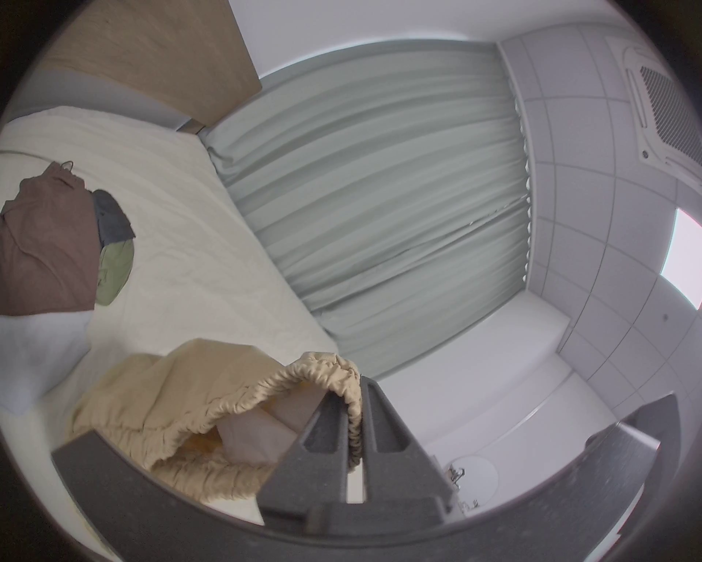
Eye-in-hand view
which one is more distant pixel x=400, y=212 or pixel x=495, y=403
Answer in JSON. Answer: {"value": "pixel x=495, y=403"}
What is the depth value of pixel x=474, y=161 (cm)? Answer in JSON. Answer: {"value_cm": 120}
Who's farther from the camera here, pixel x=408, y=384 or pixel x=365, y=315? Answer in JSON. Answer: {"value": "pixel x=408, y=384"}
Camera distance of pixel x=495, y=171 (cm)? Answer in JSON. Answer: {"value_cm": 127}
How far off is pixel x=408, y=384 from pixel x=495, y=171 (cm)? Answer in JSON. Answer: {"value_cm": 232}
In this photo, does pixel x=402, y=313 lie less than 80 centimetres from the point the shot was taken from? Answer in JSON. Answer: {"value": false}
